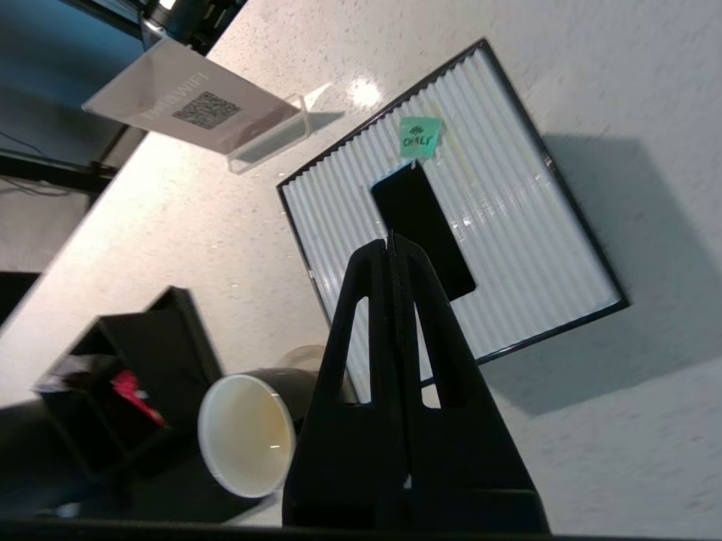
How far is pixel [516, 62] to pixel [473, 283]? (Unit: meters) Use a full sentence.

The real-world distance between pixel [516, 62] and pixel [473, 283] is approximately 0.223 meters.

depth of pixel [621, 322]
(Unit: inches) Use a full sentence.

The distance between the lens and pixel [621, 322] is 12.7 inches.

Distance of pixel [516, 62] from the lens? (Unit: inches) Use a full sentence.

The z-distance from the camera to pixel [516, 62] is 14.1 inches.

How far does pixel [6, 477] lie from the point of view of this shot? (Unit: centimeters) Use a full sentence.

Pixel [6, 477] is at a depth of 47.2 centimeters.

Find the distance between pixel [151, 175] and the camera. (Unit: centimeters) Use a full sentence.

The camera is separated from pixel [151, 175] by 55.4 centimeters.

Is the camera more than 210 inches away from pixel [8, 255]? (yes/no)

no

